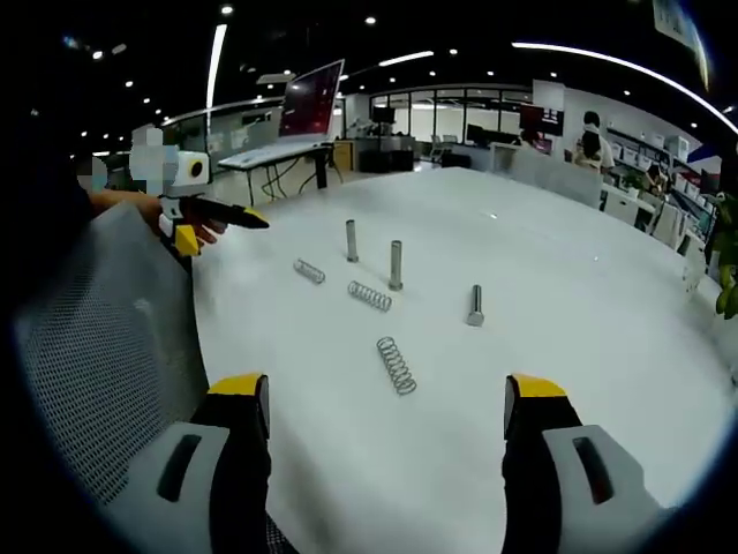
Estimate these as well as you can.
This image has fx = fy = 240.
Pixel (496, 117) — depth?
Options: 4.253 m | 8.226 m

4.253 m

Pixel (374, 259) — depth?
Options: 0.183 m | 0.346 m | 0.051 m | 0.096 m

0.346 m

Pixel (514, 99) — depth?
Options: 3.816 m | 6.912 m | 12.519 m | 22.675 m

3.816 m

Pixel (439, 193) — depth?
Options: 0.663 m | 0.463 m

0.663 m

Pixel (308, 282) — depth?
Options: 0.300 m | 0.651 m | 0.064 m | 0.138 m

0.300 m

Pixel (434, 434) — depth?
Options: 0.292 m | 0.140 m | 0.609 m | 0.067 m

0.140 m

